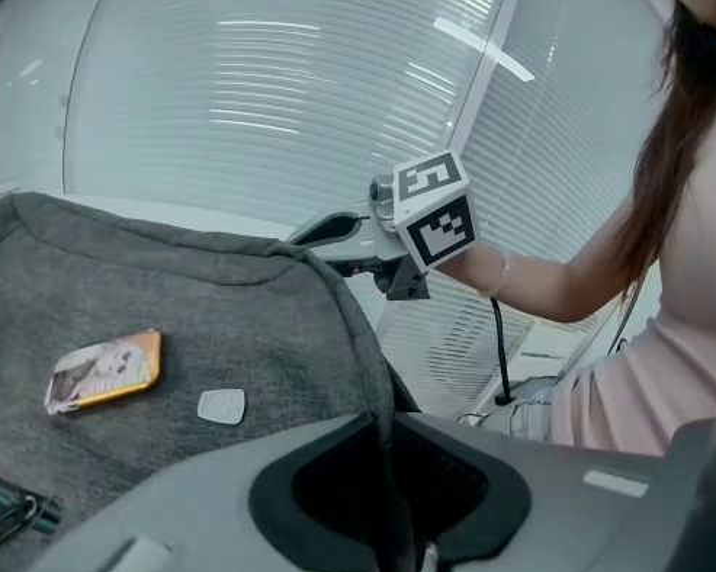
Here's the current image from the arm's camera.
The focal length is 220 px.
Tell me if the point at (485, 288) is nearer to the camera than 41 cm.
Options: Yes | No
Yes
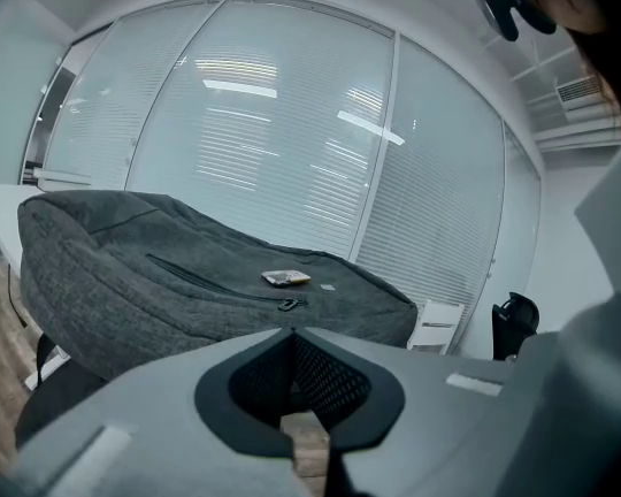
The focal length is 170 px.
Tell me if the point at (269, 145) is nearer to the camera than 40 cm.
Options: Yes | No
No
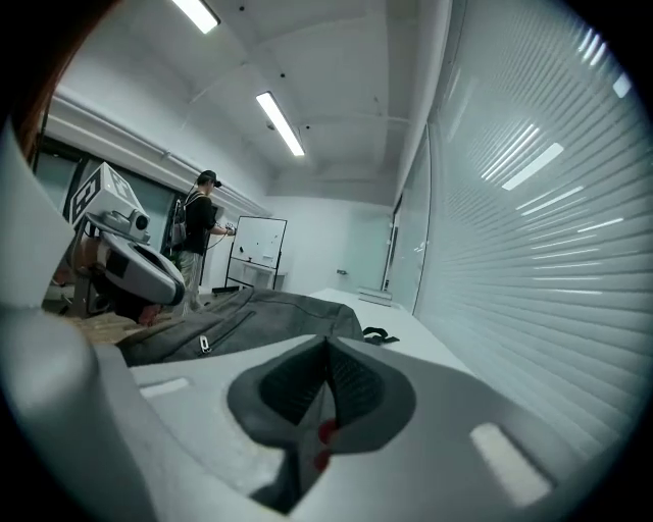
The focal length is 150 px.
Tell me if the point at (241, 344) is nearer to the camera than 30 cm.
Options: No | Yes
Yes
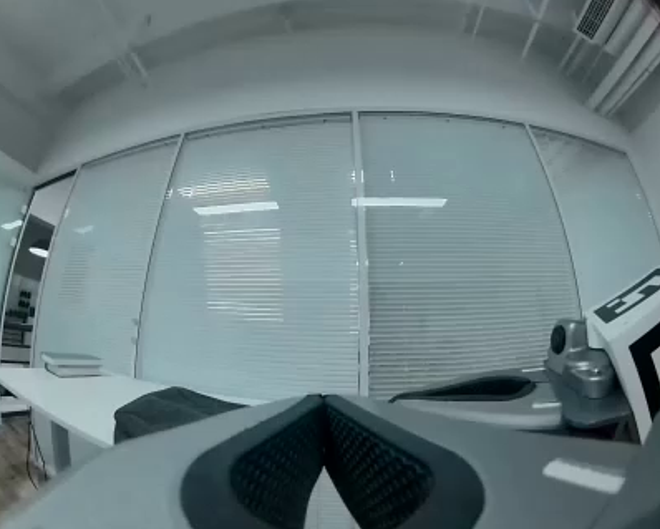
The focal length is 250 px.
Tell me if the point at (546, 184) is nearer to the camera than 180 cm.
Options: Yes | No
Yes
